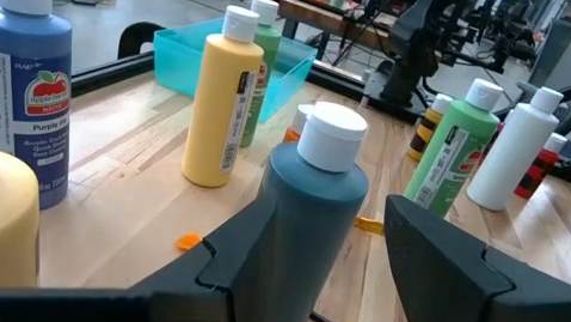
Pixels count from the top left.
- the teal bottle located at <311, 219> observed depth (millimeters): 169
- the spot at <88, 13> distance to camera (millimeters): 2911
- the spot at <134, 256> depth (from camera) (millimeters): 301
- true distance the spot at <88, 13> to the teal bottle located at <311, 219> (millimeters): 3318
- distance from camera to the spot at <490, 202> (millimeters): 533
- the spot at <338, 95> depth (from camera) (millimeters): 819
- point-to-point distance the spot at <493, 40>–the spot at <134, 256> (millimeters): 3267
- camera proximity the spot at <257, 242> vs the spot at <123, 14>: spot at <257, 242>
